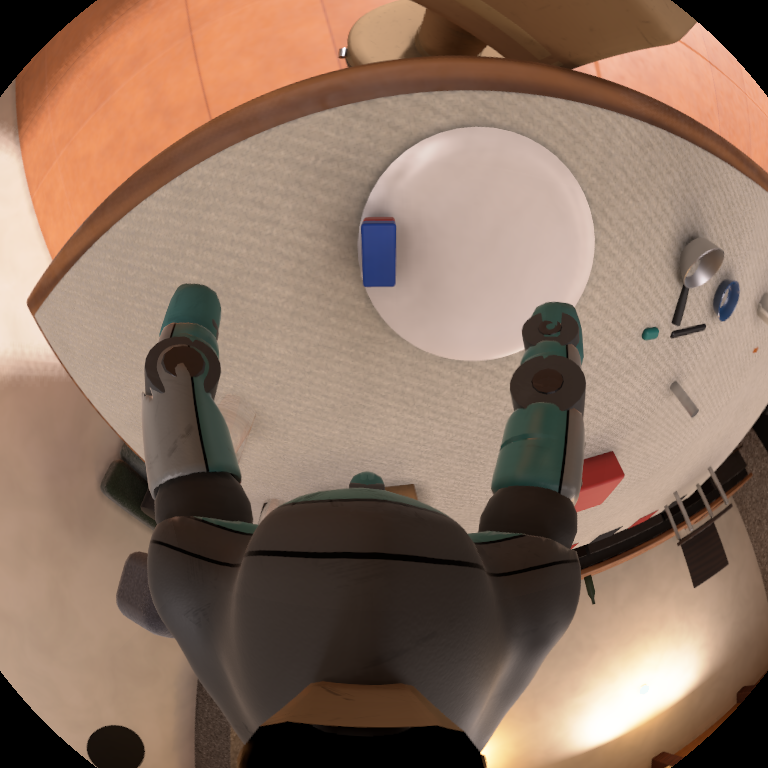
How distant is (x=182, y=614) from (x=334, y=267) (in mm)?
308

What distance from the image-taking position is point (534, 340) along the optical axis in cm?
8.6

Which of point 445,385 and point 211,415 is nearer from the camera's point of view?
point 211,415

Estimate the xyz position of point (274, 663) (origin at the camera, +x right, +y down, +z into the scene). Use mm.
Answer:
(-12, 31, 19)

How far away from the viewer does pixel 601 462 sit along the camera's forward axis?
1.757 feet

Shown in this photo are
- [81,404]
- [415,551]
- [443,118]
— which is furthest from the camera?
[81,404]

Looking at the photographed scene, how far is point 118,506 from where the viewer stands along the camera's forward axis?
1.199 metres

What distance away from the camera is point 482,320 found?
1.088 ft

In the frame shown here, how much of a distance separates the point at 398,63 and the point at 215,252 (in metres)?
0.282

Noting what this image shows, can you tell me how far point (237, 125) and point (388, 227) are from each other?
207 millimetres

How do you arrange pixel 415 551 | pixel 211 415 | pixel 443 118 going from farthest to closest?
pixel 443 118 → pixel 211 415 → pixel 415 551

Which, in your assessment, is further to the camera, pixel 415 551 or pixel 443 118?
pixel 443 118

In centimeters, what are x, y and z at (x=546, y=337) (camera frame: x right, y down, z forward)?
(5.4, -1.5, 8.4)

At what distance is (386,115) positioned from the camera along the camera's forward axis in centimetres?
18.4

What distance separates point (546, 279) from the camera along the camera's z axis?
0.291 metres

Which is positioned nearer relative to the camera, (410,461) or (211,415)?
(211,415)

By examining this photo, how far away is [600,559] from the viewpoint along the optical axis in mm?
1606

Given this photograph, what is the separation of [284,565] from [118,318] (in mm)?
508

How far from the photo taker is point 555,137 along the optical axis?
0.180 m

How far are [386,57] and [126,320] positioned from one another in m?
0.831

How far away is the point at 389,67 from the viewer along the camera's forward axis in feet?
0.505

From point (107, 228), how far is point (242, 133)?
0.803 ft

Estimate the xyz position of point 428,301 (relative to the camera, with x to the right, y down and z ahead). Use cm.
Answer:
(5.0, -9.4, 31.6)
